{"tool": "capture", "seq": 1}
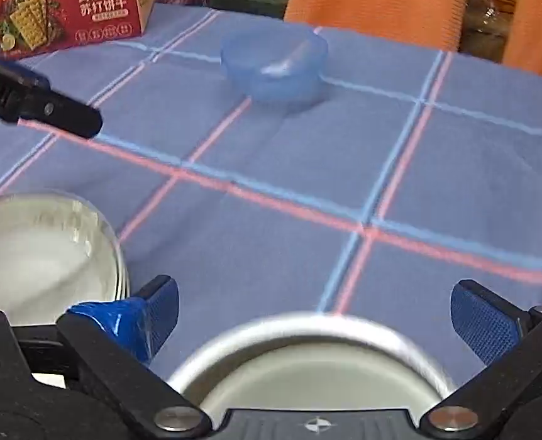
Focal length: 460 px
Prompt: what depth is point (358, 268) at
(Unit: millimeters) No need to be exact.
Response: 298 millimetres

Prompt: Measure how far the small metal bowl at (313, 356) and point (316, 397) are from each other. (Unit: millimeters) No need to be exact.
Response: 20 millimetres

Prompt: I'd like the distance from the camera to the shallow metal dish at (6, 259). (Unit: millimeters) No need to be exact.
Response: 300 millimetres

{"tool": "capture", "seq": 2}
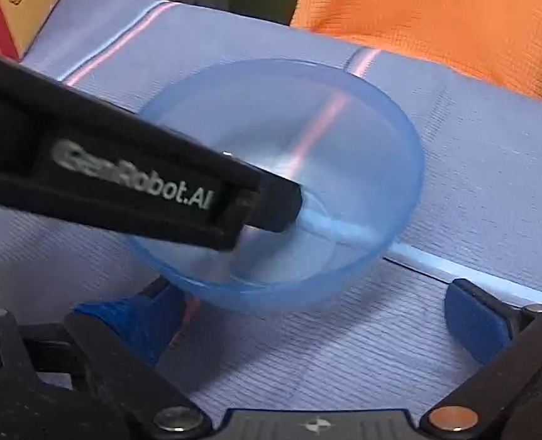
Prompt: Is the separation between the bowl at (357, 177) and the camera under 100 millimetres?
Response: No

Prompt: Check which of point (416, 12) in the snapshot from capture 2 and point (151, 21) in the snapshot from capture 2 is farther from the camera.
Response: Point (416, 12) in the snapshot from capture 2

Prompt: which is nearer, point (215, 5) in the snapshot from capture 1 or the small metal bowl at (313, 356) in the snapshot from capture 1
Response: The small metal bowl at (313, 356) in the snapshot from capture 1

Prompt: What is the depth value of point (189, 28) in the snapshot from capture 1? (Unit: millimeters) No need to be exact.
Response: 557 millimetres

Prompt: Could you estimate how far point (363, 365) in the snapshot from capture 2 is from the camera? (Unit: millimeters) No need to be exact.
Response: 147 millimetres

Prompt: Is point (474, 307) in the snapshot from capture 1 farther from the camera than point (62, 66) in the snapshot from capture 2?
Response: No

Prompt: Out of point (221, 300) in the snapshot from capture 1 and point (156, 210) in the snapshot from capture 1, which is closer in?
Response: Point (221, 300) in the snapshot from capture 1

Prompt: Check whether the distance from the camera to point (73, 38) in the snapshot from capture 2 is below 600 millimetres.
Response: Yes

